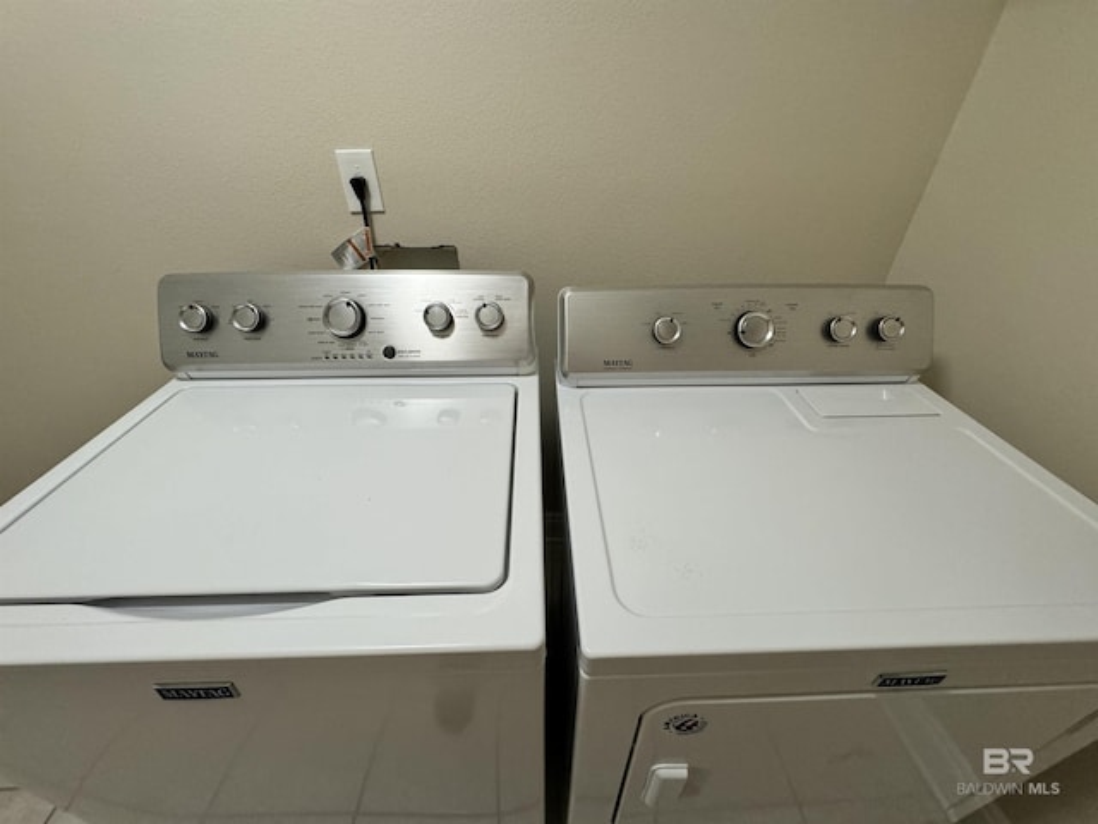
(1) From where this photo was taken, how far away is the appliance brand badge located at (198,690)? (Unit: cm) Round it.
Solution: 61 cm
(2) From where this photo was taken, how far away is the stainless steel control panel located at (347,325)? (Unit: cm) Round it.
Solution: 103 cm
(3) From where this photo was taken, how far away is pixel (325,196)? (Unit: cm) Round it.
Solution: 115 cm
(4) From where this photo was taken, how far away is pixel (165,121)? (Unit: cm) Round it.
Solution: 107 cm
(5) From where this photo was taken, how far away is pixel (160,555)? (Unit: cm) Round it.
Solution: 68 cm
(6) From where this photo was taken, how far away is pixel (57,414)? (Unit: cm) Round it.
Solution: 149 cm
